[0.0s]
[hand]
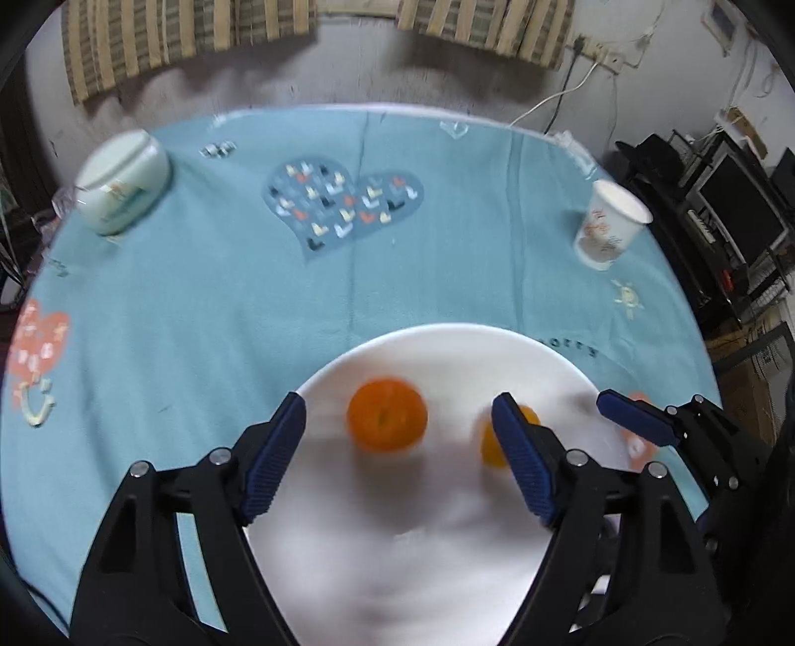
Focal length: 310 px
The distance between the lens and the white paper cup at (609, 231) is 0.245m.
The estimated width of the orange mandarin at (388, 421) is 0.045m.
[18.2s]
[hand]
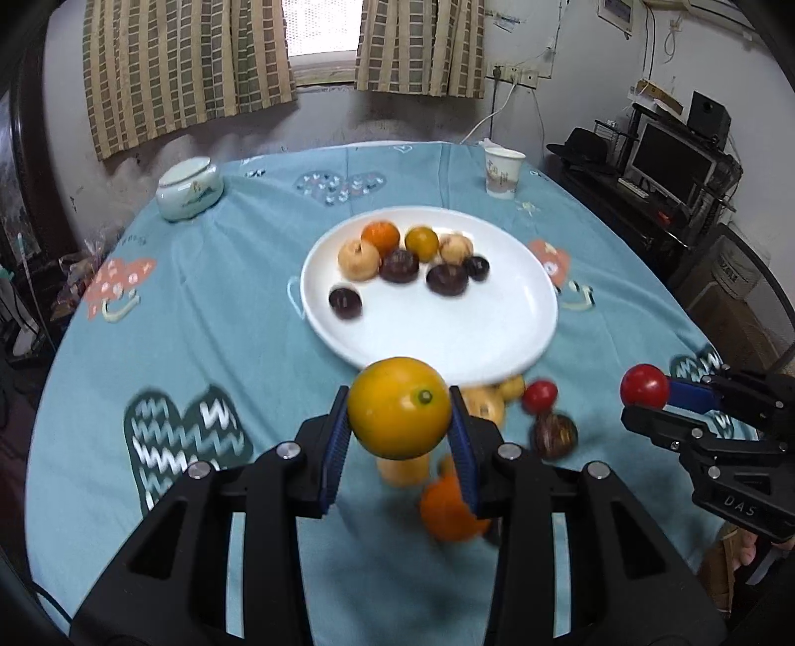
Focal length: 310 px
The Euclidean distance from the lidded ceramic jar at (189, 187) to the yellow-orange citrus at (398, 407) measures 0.522m.
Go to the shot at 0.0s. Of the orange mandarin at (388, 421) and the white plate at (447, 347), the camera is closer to the orange mandarin.
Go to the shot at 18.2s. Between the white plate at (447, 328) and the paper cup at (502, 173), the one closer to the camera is the white plate.
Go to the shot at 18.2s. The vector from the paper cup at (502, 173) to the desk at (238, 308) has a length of 0.445m.
